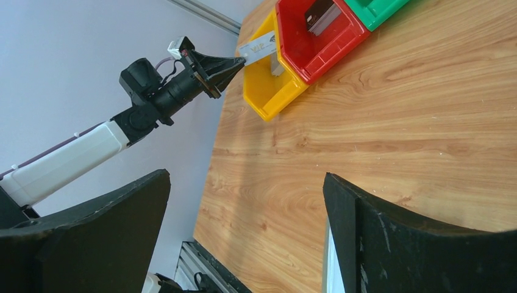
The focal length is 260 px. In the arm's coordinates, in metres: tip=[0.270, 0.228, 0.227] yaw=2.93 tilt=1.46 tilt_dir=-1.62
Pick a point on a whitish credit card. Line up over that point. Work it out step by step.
Whitish credit card: at (261, 47)
Going straight down, the gripper lands at: (435, 221)
Error right in the image ≈ -0.171 m
Error up in the image ≈ 0.353 m
Image right, in the arm's axes = (cos(yaw), sin(yaw)) = (cos(2.93), sin(2.93)) = (-0.978, 0.210)
Image up, in the arm's axes = (-sin(yaw), cos(yaw)) = (-0.210, -0.978)
Move = error right × image right + error up × image up = -0.171 × (-0.978, 0.210) + 0.353 × (-0.210, -0.978) = (0.093, -0.381) m
Goal = tip + move = (0.270, 0.228) + (0.093, -0.381) = (0.363, -0.153) m
Length of the move = √(0.093² + (-0.381)²) = 0.392 m
Lined up to begin with (within 0.02 m)? 0.392 ≥ 0.02, so no
